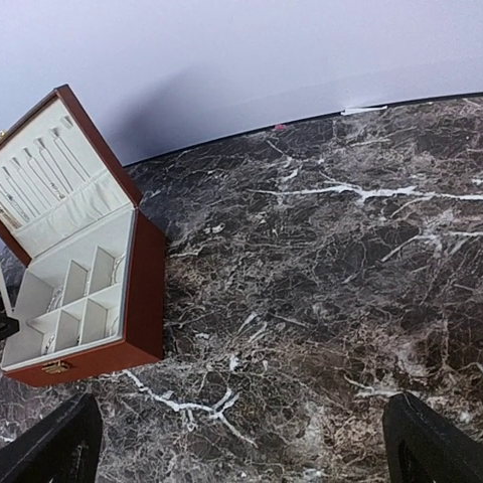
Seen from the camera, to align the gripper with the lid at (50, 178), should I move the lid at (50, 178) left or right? right
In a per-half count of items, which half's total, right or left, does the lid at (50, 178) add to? left
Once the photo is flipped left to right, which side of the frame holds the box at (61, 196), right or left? right
